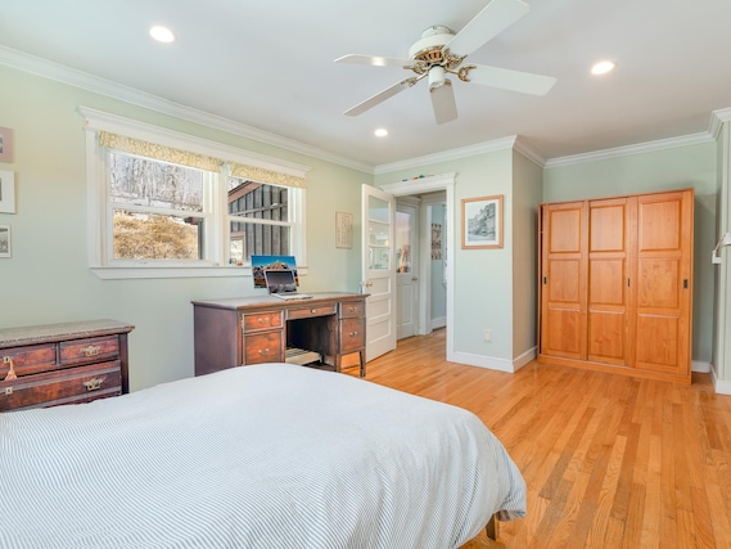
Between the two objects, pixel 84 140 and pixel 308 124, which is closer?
pixel 84 140

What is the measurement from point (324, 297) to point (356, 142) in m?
1.70

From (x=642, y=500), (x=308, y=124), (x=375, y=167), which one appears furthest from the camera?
(x=375, y=167)

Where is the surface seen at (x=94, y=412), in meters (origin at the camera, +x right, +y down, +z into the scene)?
(-0.92, 0.47, 1.22)

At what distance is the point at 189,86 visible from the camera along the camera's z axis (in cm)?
261

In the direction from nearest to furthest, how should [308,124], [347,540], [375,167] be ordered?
1. [347,540]
2. [308,124]
3. [375,167]

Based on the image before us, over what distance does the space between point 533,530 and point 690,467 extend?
1.20m

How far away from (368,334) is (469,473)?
319cm

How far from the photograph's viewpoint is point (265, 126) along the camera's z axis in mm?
3385

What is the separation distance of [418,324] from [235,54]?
187 inches

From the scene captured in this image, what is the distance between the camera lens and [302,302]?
10.3 ft

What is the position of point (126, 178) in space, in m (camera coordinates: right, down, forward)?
(-1.82, -0.73, 2.75)

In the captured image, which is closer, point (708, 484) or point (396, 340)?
point (708, 484)

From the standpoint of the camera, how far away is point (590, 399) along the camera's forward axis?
316 cm

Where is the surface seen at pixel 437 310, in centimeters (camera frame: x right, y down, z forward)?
(128, 65, 663)

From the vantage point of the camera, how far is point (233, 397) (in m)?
1.35

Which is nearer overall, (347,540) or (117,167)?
(347,540)

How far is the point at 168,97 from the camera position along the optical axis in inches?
109

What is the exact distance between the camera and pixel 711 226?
3792mm

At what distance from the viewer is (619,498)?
1851 mm

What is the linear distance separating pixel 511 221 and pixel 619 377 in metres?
1.90

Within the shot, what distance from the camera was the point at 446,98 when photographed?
216 centimetres

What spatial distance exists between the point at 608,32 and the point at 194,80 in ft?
8.45
